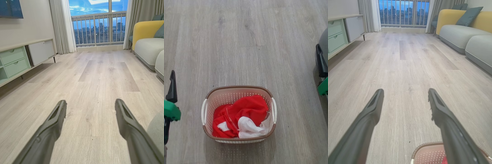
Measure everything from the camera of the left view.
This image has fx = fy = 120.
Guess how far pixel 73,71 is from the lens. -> 214.6 centimeters
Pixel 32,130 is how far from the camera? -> 92.8 centimeters
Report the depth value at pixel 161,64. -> 134.4 centimeters
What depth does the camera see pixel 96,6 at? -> 372.1 centimeters
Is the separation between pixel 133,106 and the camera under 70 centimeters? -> no
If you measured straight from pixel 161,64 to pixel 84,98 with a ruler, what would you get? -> 95.9 centimeters
